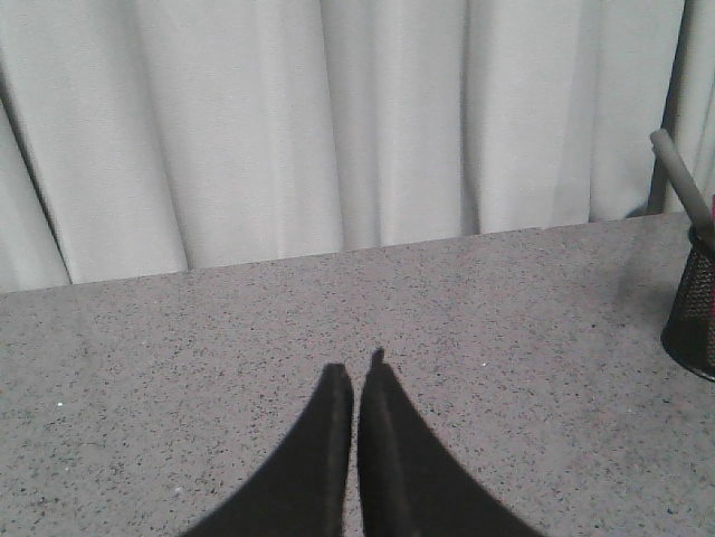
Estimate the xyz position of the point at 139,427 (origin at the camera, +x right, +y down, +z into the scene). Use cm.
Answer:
(-14.5, 12.1, 36.5)

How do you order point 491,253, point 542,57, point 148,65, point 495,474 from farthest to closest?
point 491,253, point 542,57, point 148,65, point 495,474

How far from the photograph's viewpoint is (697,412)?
0.368 meters

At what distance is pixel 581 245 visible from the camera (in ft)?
1.882

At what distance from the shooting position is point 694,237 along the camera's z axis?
383mm

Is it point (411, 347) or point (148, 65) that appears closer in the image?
point (411, 347)

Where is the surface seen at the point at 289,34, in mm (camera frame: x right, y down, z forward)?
(-57, -173, 455)

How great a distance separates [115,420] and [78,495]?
0.188ft

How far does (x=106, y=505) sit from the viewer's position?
12.38 inches

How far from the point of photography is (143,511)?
1.019 ft

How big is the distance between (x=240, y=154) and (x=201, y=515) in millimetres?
318

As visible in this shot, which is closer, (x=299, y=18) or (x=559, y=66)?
(x=299, y=18)

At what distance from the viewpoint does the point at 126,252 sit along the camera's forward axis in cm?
51.7

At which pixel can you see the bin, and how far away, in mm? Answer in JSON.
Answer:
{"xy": [692, 308], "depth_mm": 404}

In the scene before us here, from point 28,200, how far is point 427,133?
1.201 ft

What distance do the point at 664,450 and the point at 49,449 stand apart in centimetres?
38.5

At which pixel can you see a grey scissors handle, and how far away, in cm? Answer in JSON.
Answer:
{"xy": [680, 177], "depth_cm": 37.6}

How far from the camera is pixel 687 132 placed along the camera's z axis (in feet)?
2.014

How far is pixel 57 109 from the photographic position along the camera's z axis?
17.47 inches
